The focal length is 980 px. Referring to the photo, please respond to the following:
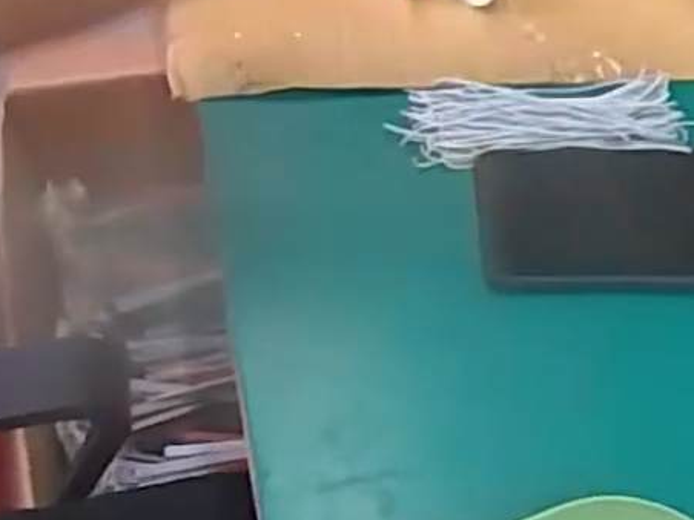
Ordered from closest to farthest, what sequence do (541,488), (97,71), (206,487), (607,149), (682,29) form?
(541,488)
(607,149)
(682,29)
(206,487)
(97,71)

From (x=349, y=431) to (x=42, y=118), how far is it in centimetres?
81.6

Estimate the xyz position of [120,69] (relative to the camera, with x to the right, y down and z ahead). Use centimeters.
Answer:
(-23.9, -20.1, 103.9)

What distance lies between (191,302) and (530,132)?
69.0cm

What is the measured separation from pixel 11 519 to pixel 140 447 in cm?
36.2

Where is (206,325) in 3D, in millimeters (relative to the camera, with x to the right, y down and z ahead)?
(-158, 74, 1110)

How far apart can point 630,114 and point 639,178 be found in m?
0.041

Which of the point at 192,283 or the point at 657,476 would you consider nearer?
the point at 657,476

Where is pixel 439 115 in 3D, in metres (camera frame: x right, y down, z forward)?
(0.047, -0.073, 0.495)

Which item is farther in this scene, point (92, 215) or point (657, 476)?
point (92, 215)

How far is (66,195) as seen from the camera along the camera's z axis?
1128mm

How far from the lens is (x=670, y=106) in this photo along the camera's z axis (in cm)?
50.1

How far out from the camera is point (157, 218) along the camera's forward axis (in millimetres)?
1133

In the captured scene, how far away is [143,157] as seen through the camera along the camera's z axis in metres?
1.127

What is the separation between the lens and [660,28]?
1.784 feet

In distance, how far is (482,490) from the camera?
40.0 centimetres

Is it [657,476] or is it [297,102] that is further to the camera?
[297,102]

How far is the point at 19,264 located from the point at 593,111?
80.1cm

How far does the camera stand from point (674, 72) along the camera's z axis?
52.4 cm

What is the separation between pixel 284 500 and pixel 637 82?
280 millimetres

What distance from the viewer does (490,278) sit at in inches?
17.66

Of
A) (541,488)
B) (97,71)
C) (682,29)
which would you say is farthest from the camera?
(97,71)

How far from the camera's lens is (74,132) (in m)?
1.120
